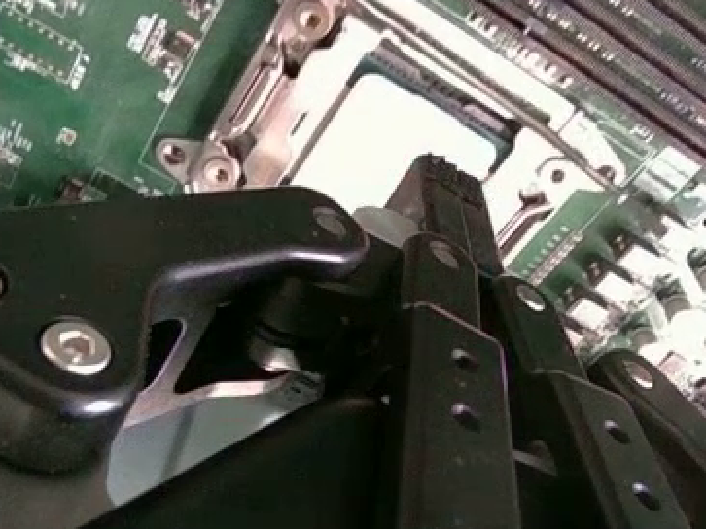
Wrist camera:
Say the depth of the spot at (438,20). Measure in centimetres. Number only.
17.3

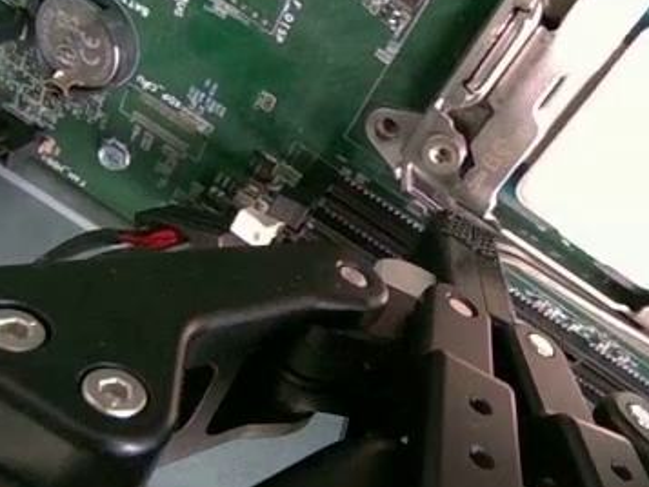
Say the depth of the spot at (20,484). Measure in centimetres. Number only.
7.1

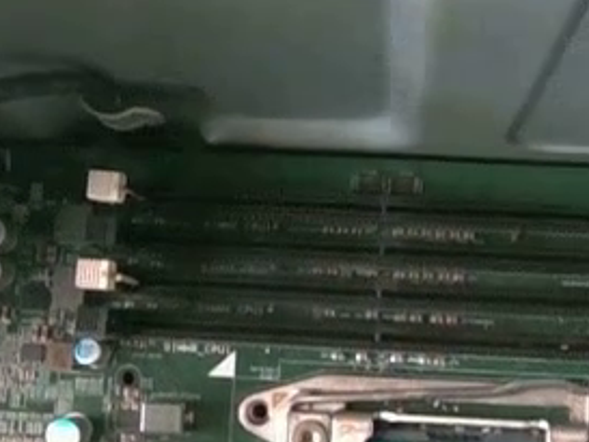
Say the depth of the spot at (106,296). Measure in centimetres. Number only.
20.1

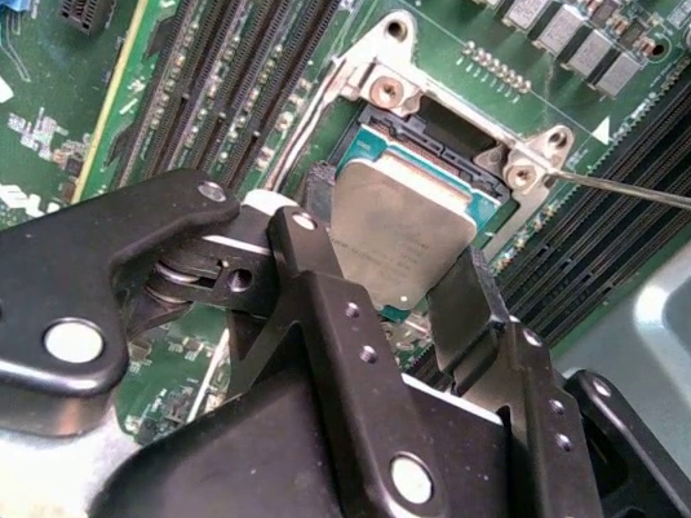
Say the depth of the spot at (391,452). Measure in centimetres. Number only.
6.3

